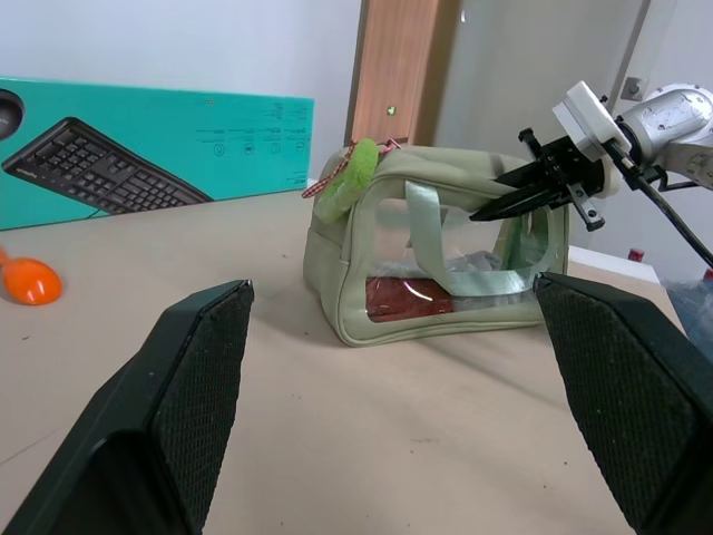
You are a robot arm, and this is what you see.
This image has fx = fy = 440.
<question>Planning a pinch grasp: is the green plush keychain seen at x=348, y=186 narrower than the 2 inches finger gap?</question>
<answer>yes</answer>
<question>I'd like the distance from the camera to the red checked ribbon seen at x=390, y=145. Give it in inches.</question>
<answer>14 inches or so.</answer>
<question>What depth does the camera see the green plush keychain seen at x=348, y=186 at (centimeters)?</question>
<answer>It's 33 centimeters away.</answer>
